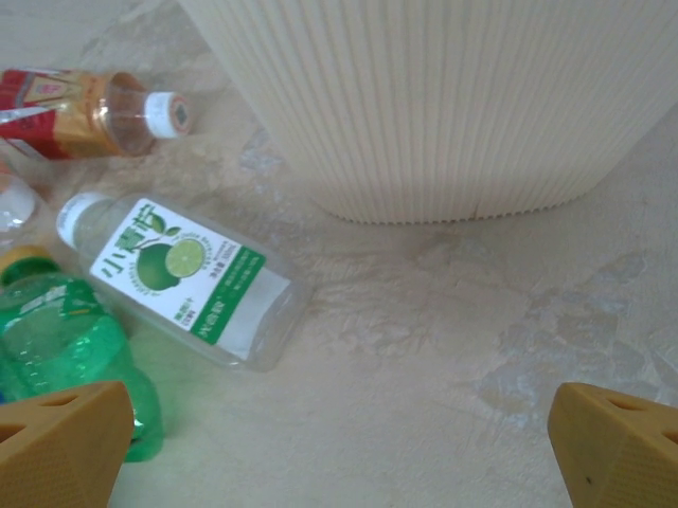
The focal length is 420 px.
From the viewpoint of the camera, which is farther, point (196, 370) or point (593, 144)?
point (196, 370)

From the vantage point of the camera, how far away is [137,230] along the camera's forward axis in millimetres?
237

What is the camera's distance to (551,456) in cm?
19.6

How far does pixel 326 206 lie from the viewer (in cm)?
25.1

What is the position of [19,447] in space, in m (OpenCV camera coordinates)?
(-0.050, 0.031, 0.065)

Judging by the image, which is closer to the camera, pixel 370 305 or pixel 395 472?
pixel 395 472

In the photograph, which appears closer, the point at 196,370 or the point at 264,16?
the point at 264,16

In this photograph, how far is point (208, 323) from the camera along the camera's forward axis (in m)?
0.209

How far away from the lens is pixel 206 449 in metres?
0.226

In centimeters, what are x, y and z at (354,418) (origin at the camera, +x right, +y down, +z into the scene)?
(0.9, 8.8, 21.9)

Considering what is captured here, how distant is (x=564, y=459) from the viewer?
0.089m

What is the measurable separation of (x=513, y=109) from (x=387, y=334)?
0.132 meters

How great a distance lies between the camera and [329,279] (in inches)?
9.83

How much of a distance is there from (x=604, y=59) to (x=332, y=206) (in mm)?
148

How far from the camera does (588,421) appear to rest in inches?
3.19

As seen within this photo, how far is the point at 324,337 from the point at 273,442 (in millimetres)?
62

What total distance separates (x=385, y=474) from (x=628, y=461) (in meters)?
0.158
